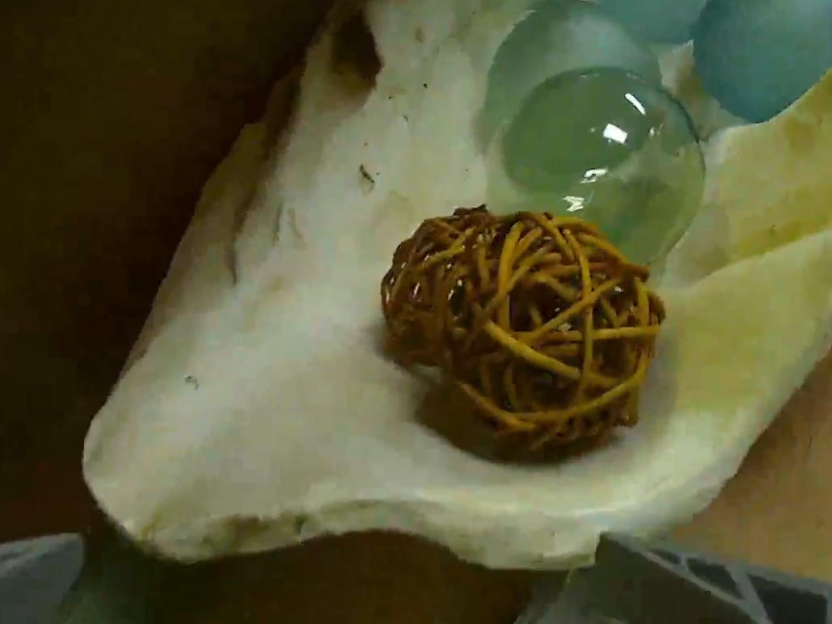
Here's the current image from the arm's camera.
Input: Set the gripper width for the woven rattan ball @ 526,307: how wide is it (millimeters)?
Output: 71 millimeters
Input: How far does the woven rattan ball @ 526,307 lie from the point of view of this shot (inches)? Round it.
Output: 10 inches
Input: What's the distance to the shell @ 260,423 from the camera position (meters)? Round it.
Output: 0.31 meters
